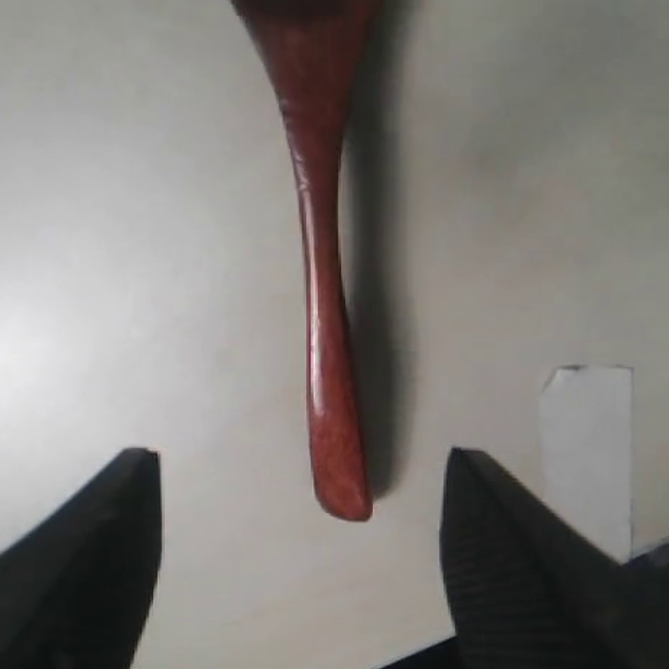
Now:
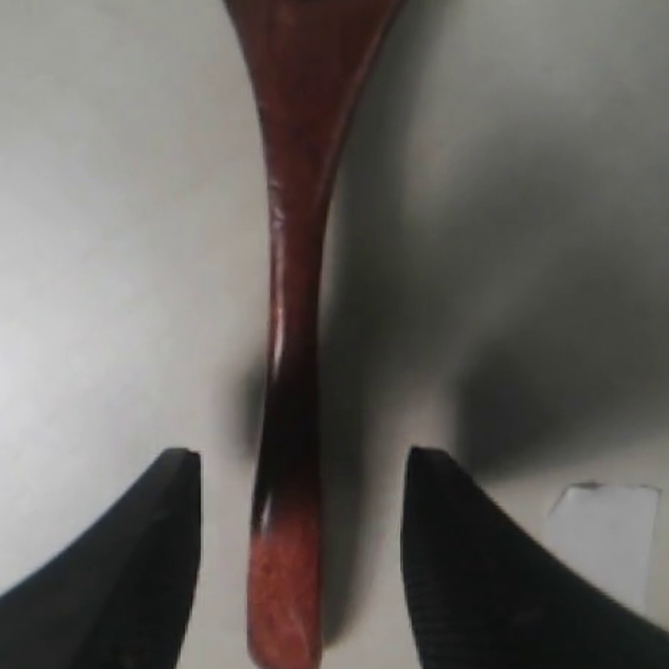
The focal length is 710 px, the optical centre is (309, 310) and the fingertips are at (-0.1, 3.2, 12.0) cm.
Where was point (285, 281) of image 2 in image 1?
[312, 229]
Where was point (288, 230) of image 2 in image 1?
[311, 192]
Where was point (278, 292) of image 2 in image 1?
[308, 238]
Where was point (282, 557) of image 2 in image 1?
[331, 426]
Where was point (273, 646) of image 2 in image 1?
[334, 494]
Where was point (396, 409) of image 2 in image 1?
[410, 305]
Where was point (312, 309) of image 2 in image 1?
[334, 249]
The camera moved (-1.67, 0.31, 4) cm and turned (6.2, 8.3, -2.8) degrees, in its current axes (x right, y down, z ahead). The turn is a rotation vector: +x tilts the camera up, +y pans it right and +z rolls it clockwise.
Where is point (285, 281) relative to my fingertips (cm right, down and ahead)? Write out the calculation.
Match in image 1: (312, 229)
Lens distortion: small
With the camera's turn undone = (312, 229) rotated by (-6.2, -8.3, 2.8) degrees = (211, 304)
Parallax in x = 211 - 285 = -74 px
Pixels from centre = 211 - 309 = -98 px
Depth = (focal length × move right - pixels from centre × move ahead) / parallax = (710 × (-1.67) - (-98) × 4) / (-74) = (-1185.7 - (-392)) / (-74) = -793.7 / (-74) = 10.7 cm
Right of the camera = (x - centre x) × depth / focal length = (285 - 309) × 10.7 / 710 = -0.4 cm
Down from the camera = (y - centre y) × depth / focal length = (281 - 310) × 10.7 / 710 = -0.4 cm
Offset = (right, down, depth) - fingertips = (-0.4, -0.4, 10.7) - (-0.1, 3.2, 12.0) = (-0.3, -3.6, -1.3) cm
Would the fingertips close on that exact spot? no
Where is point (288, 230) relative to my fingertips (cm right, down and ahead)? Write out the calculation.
Match in image 1: (311, 192)
Lens distortion: small
With the camera's turn undone = (311, 192) rotated by (-6.2, -8.3, 2.8) degrees = (212, 267)
Parallax in x = 212 - 288 = -76 px
Pixels from centre = 212 - 309 = -97 px
Depth = (focal length × move right - pixels from centre × move ahead) / parallax = (710 × (-1.67) - (-97) × 4) / (-76) = (-1185.7 - (-388)) / (-76) = -797.7 / (-76) = 10.5 cm
Right of the camera = (x - centre x) × depth / focal length = (288 - 309) × 10.5 / 710 = -0.3 cm
Down from the camera = (y - centre y) × depth / focal length = (230 - 310) × 10.5 / 710 = -1.2 cm
Offset = (right, down, depth) - fingertips = (-0.3, -1.2, 10.5) - (-0.1, 3.2, 12.0) = (-0.2, -4.4, -1.5) cm
Would the fingertips close on that exact spot? no
